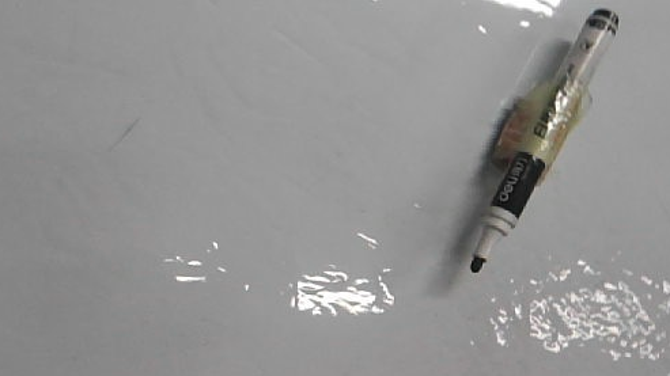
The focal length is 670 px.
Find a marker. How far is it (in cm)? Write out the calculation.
Location: (542, 118)
Endpoints: (481, 223), (607, 10)
Size in pixels = √((607 − 481)² + (223 − 10)²) = 247 px
Real size ≈ 11.2 cm
Depth = focal length × real size / size in pixels = 670 × 11.2 / 247 = 30.4 cm
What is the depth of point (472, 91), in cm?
30.7
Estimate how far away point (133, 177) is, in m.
0.260
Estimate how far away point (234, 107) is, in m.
0.272
